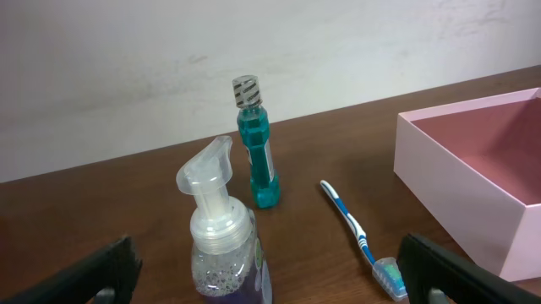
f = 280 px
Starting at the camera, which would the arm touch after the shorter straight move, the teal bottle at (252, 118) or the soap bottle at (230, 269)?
the soap bottle
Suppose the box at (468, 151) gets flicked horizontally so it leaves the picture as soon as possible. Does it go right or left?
right
